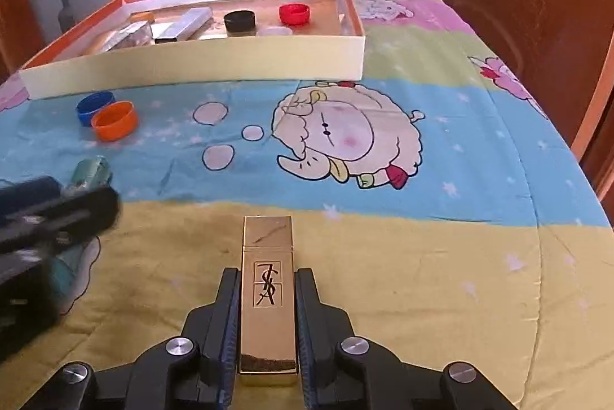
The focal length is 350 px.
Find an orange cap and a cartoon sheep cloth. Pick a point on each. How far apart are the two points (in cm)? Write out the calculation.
Orange cap: pixel (118, 119), depth ≈ 20.9 cm
Cartoon sheep cloth: pixel (344, 130), depth ≈ 19.0 cm
Offset across the image ≈ 14.1 cm
Depth offset = 20.9 − 19.0 = 1.9 cm
Distance = √(offset across the image² + depth offset²) = √(14.1² + 1.9²) = 14.2 cm
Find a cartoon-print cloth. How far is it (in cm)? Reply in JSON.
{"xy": [444, 213], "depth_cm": 14.3}
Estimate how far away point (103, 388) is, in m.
0.062
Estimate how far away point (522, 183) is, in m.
0.152
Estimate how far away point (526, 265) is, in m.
0.119
